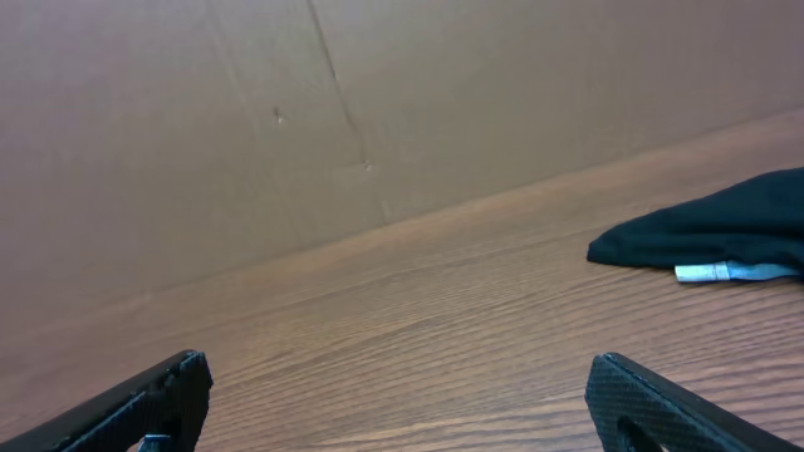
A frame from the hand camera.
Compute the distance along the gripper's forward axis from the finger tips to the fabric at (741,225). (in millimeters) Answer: Around 229 mm.
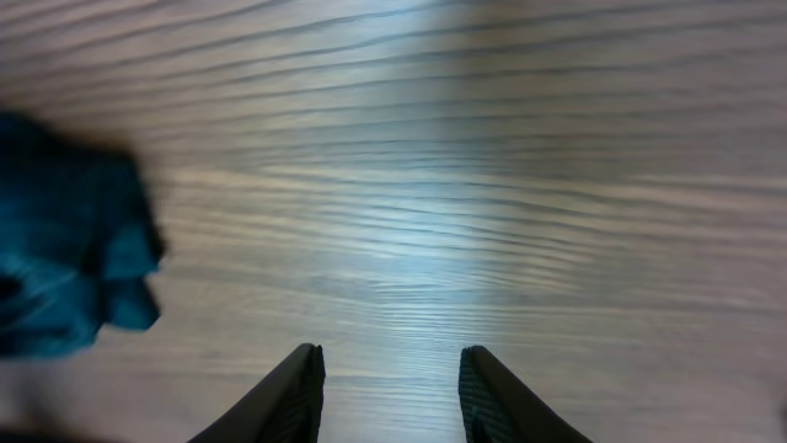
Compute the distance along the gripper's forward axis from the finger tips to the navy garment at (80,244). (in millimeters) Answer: Around 91 mm.
